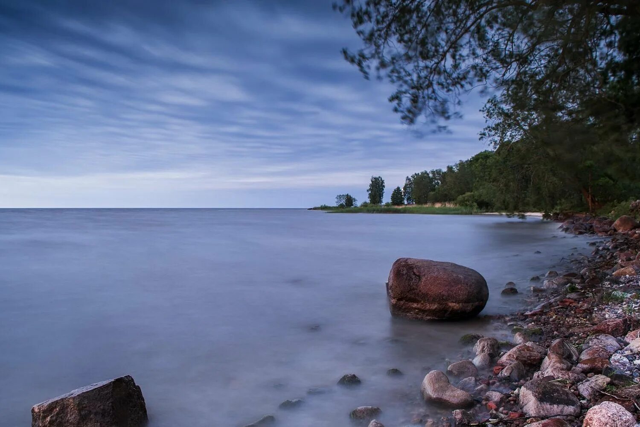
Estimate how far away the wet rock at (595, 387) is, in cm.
307.8
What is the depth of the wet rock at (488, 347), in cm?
460.9
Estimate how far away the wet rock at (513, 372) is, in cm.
390.6
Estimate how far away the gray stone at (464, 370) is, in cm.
427.7
